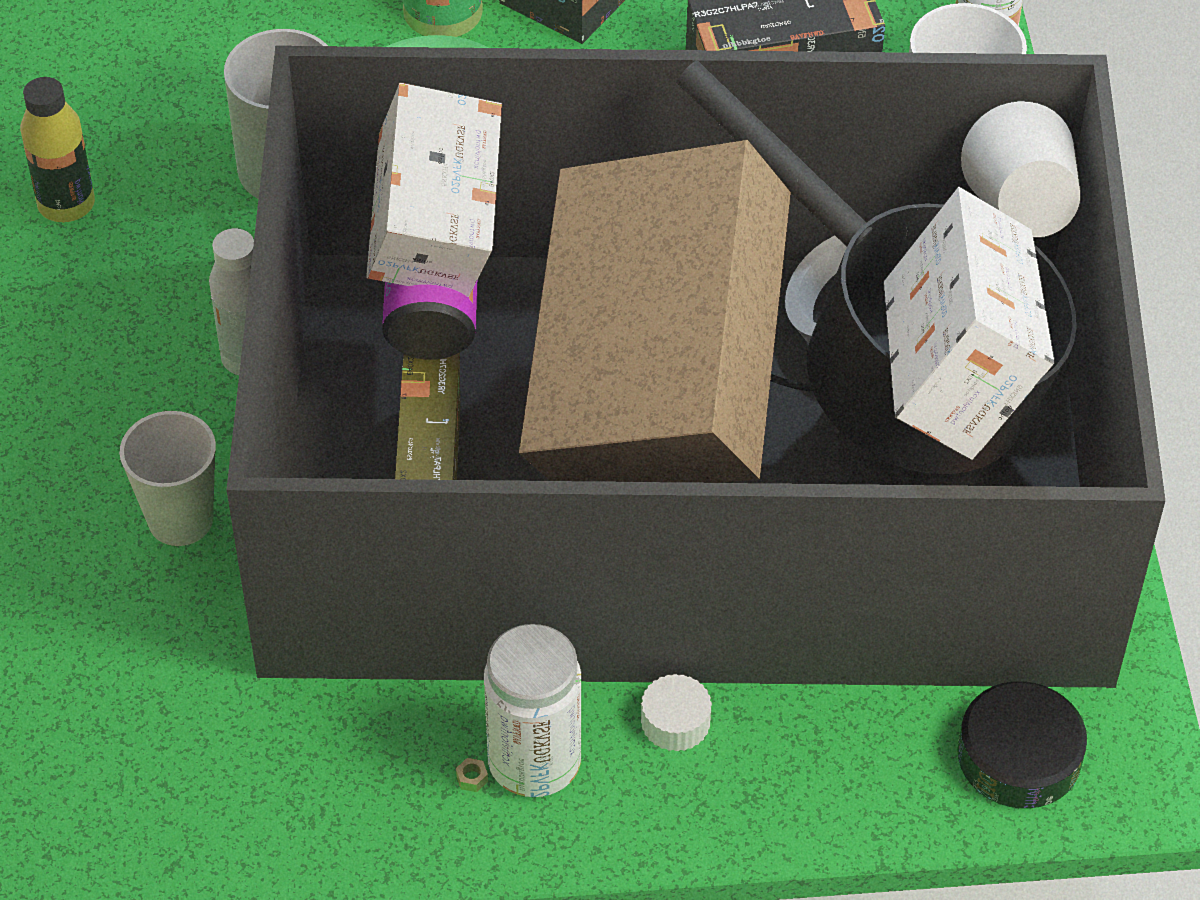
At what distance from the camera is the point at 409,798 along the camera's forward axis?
1.986 meters

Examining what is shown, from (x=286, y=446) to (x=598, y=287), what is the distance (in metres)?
0.280

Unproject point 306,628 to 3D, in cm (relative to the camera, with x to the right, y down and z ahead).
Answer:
(-20.0, 12.2, 199.5)

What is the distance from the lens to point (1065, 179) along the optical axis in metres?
2.059

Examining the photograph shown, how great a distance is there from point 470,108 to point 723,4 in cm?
36.3

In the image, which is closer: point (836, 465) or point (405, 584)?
point (405, 584)

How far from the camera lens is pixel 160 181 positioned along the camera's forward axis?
91.71 inches

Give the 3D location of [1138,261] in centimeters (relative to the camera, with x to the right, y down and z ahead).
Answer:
(58.7, -20.6, 319.2)

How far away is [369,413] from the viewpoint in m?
2.184

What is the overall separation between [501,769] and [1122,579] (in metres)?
0.433

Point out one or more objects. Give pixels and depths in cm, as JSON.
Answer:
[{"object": "cap", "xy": [676, 712], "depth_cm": 200.2}, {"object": "nut", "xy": [470, 767], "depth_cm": 199.5}]

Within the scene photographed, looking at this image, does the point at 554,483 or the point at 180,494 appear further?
the point at 180,494

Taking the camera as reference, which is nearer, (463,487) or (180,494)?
(463,487)

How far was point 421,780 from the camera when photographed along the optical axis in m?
1.995

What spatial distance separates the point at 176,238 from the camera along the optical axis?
2293 millimetres

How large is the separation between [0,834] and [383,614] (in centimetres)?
29.6

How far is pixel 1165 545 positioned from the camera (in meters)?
2.961

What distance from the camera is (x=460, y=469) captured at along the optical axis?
2153 mm
